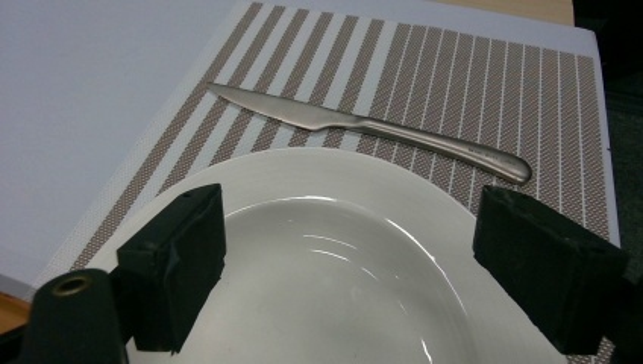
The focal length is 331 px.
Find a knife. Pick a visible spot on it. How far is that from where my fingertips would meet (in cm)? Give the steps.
Where the fingertips would meet: at (346, 200), depth: about 11.2 cm
Knife: at (364, 125), depth: about 22.3 cm
Ahead = object depth - fingertip depth = 22.3 - 11.2 = 11.1 cm
Right of the fingertips: about 2.1 cm
Down from the fingertips: about -4.5 cm
Straight-line distance = sqrt(ahead^2 + right^2 + down^2) = sqrt(11.1^2 + 2.1^2 + (-4.5)^2) = 12.2 cm
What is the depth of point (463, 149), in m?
0.211
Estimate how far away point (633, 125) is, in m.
1.005
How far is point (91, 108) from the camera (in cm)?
25.1
